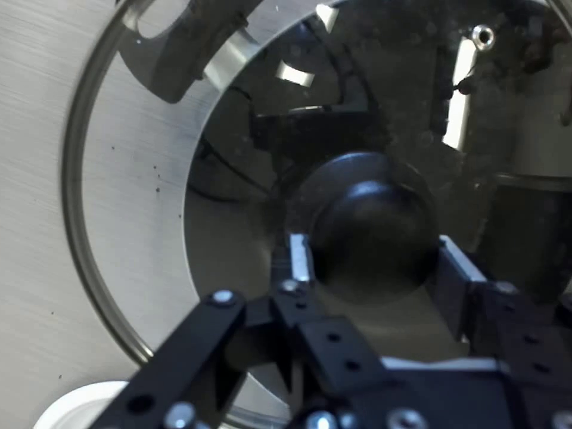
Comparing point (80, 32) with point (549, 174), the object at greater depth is point (80, 32).
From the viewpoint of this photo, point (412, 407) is 7.5 centimeters away.
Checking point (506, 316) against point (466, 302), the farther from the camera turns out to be point (466, 302).
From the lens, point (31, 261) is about 37.9 centimeters away.
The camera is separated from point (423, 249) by 15.8 centimeters.
